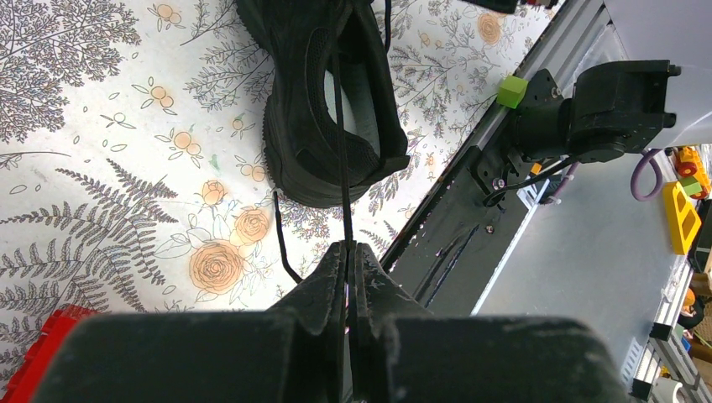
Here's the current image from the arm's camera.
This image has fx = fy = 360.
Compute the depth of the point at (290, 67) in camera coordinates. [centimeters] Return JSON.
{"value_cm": 24}
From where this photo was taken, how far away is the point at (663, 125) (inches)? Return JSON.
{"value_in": 12}
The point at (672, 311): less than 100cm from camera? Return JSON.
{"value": true}
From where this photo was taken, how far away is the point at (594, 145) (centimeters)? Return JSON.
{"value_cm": 34}
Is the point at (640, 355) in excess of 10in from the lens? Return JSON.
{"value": true}
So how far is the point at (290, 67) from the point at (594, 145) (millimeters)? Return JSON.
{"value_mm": 294}
